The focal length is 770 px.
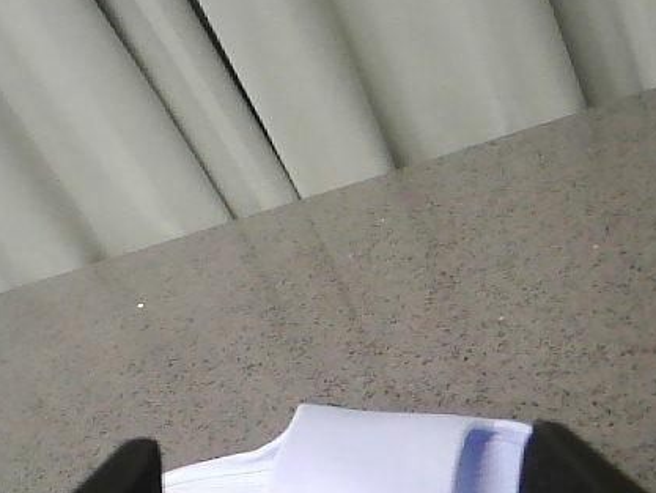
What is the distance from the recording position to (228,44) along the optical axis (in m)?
0.663

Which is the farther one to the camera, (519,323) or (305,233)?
(305,233)

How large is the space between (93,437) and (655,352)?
0.358m

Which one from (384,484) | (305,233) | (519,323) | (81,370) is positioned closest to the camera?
(384,484)

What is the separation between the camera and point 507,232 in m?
0.518

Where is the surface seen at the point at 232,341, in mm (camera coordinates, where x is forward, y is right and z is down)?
(552, -69, 68)

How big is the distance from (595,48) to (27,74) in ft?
1.668

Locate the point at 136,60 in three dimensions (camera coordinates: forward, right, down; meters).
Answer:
(0.710, -0.173, -0.167)

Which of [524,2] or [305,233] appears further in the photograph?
[305,233]

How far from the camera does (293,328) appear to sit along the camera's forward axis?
53.0 cm

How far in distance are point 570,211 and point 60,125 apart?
49.8 centimetres

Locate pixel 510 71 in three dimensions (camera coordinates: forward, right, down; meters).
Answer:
(0.629, 0.148, -0.141)

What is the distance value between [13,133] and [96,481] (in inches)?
29.44

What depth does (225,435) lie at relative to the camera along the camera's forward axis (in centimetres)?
45.5

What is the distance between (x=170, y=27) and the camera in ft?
2.174

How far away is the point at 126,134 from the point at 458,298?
1.291 feet

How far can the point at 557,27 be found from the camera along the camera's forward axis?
2.013ft

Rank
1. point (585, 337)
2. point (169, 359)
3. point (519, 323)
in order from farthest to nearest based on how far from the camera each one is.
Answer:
point (169, 359) > point (519, 323) > point (585, 337)

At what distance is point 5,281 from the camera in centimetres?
85.7

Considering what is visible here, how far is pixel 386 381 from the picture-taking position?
1.423ft

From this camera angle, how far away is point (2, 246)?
0.830m

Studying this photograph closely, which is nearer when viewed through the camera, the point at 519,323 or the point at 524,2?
the point at 519,323

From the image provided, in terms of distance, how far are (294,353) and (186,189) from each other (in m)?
0.299
